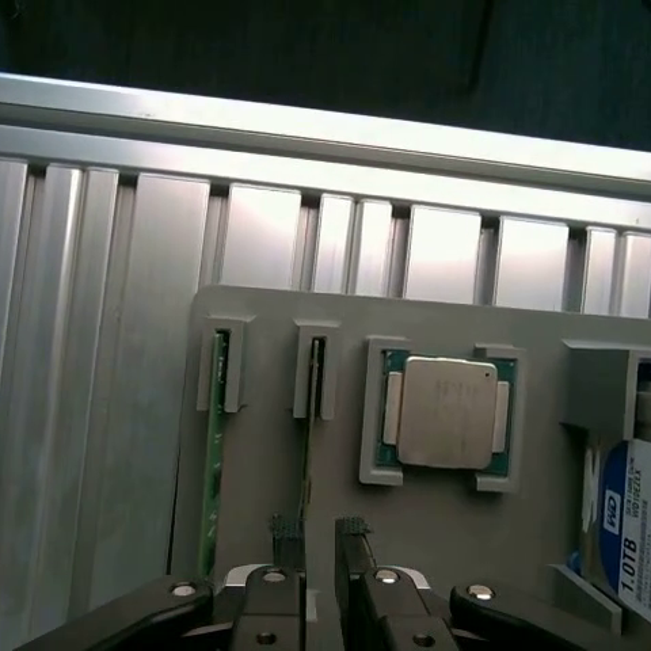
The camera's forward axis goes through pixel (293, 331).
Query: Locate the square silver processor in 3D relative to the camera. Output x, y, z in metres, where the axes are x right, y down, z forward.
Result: (0.062, 0.025, 0.210)
